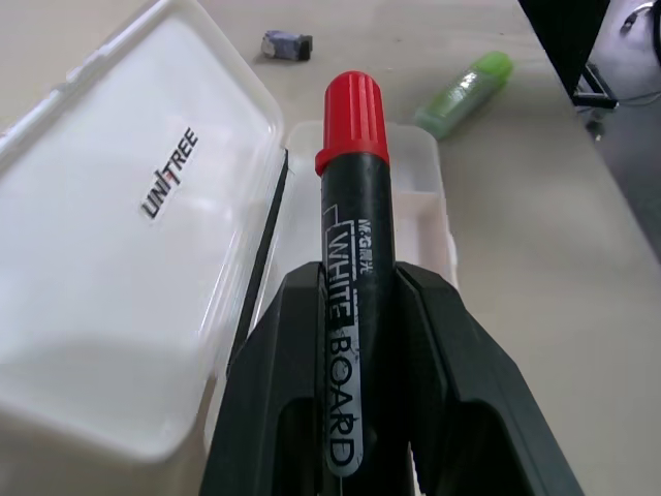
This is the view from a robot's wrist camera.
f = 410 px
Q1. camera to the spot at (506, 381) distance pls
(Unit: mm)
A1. Close to 61mm.

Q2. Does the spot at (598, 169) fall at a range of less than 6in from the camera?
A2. no

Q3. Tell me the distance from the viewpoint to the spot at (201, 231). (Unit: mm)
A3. I'd estimate 160mm.

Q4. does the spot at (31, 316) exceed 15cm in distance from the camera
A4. no

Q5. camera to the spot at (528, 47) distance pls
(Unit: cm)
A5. Somewhere near 35.0cm.

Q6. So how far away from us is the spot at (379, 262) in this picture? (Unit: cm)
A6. Estimated at 8.9cm.

